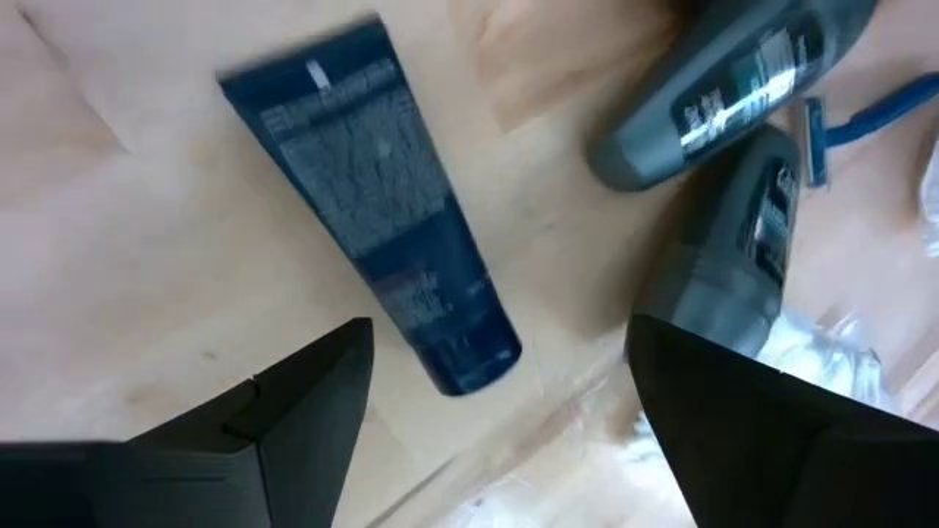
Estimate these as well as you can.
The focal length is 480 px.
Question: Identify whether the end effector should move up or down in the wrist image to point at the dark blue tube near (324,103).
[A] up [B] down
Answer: [A]

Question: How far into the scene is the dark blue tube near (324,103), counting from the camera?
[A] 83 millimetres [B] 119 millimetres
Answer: [B]

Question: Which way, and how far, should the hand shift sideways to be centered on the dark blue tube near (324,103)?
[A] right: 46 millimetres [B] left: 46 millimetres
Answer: [B]

